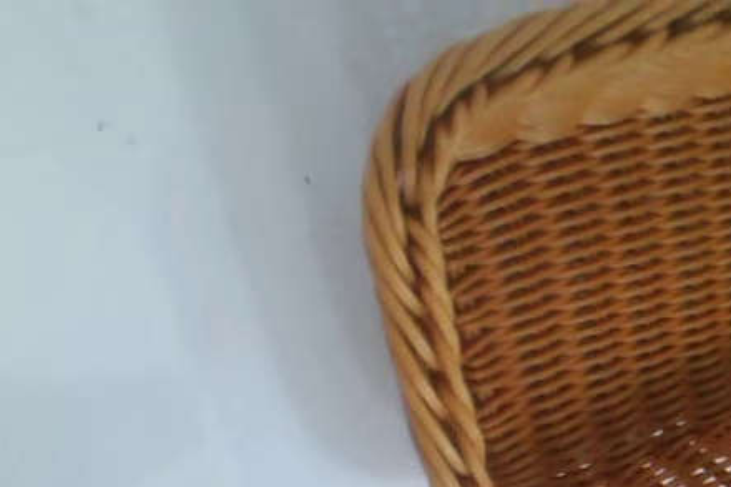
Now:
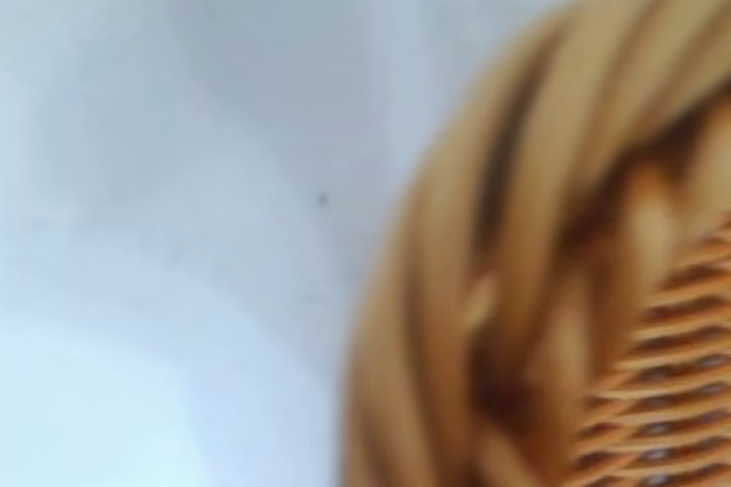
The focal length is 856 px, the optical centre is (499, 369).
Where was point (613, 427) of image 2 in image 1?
[488, 281]
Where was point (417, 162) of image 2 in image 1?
[349, 149]
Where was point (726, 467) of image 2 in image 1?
[557, 296]
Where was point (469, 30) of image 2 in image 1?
[364, 71]
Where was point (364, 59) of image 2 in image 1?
[310, 97]
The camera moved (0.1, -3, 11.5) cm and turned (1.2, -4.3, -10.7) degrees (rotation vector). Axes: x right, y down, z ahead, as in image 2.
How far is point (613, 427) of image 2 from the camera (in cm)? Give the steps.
In image 1: (488, 281)
Lens distortion: small
Without the rotation = (488, 281) rotated by (-1.2, 4.3, 10.7) degrees = (567, 304)
Disparity in y = 304 - 427 = -123 px
Pixels from centre = 304 - 369 = -65 px
Depth = (focal length * move down - pixels from centre * move ahead) / disparity = (856 * (-3) - (-65) * 11.5) / (-123) = (-2568 - (-747.5)) / (-123) = -1820.5 / (-123) = 14.8 cm
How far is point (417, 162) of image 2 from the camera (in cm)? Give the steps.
In image 1: (349, 149)
Lens distortion: small
Without the rotation = (349, 149) rotated by (-1.2, 4.3, 10.7) degrees = (456, 152)
Disparity in x = 456 - 417 = 39 px
Pixels from centre = 456 - 499 = -43 px
Depth = (focal length * move right - pixels from centre * move ahead) / disparity = (856 * 0.1 - (-43) * 11.5) / 39 = (85.6 - (-494.5)) / 39 = 580.1 / 39 = 14.9 cm
